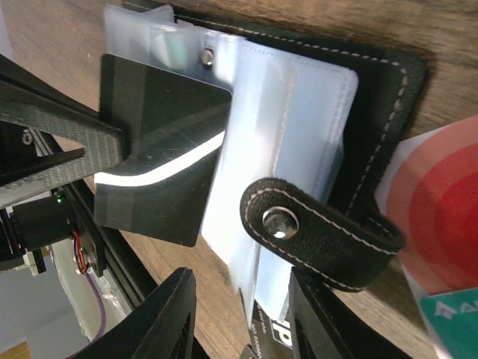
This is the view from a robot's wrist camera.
Question: With one ping from a sonar on the camera, would it pick up the echo off the teal card @ 452,312 after the one off the glossy black card @ 173,115?
1. yes
2. no
Answer: 2. no

Question: In a camera frame with z pointing forward, is the z-offset from the glossy black card @ 173,115 to the teal card @ 452,312 positive or negative?
1. negative
2. positive
Answer: 1. negative

Question: If this image loads line by line from the top down, which of the teal card @ 452,312 or the glossy black card @ 173,115 appears on screen first?
1. the glossy black card
2. the teal card
Answer: 1. the glossy black card

Question: Would choosing the teal card @ 452,312 be an error if the request was for whichever of the teal card @ 452,312 and the glossy black card @ 173,115 is further left in the image?
1. no
2. yes
Answer: 2. yes

Question: If you spun the picture half a turn, which of the glossy black card @ 173,115 or the teal card @ 452,312 would sit lower in the frame?
1. the teal card
2. the glossy black card
Answer: 2. the glossy black card

Question: Which sideways nudge to the glossy black card @ 173,115 is the risky one with the teal card @ 452,312 nearby, left or right from the camera's view?
1. right
2. left
Answer: 1. right

